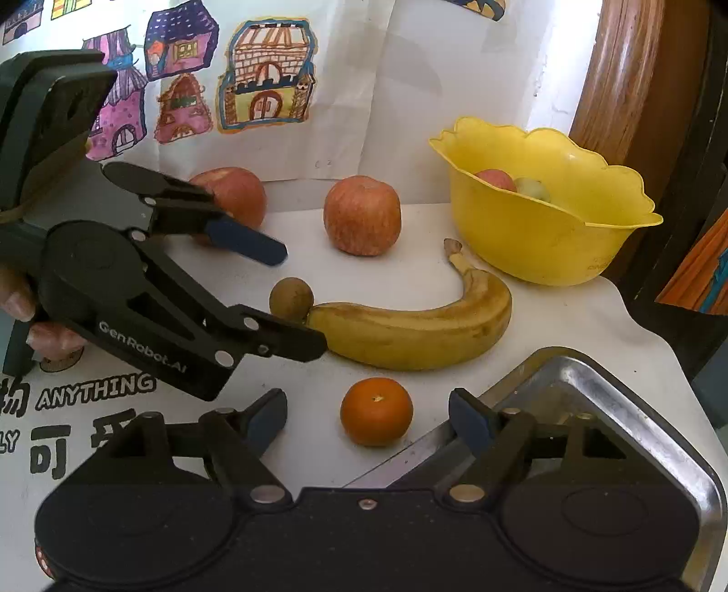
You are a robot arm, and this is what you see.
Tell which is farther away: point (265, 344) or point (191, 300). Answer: Point (265, 344)
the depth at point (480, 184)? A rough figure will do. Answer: Around 22 cm
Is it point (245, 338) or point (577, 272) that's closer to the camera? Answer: Point (245, 338)
